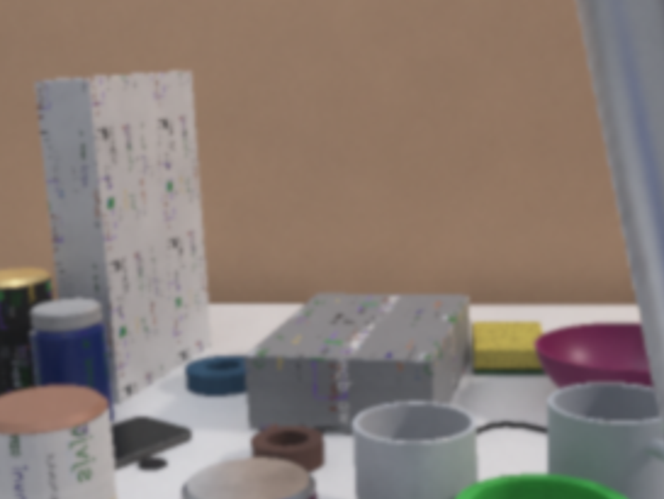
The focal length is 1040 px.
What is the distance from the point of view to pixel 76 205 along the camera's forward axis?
887 millimetres

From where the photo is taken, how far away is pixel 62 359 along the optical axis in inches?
31.98

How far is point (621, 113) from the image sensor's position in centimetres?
30.3

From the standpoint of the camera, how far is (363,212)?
1.266 m

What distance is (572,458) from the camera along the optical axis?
599 mm

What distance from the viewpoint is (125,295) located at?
0.920 meters

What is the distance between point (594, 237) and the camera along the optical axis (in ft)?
3.993
